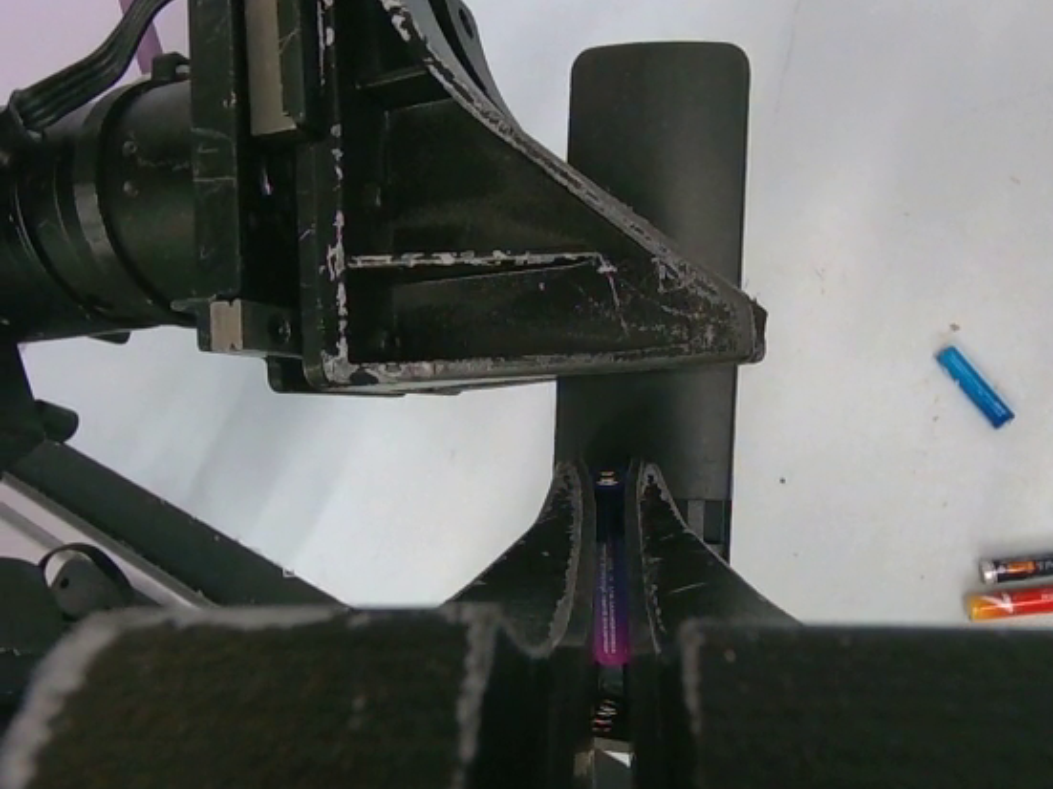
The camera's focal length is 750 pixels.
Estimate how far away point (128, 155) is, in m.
0.159
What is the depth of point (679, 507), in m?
0.154
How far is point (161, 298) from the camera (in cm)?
17.2
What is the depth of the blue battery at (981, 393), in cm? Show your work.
True size ≈ 4.3 cm
Endpoints: (944, 350), (1006, 422)
Size in pixels = sqrt((1006 - 944)^2 + (422 - 350)^2) = 95 px
Distance from the camera = focal length * true size / size in pixels = 750 * 4.3 / 95 = 33.9 cm
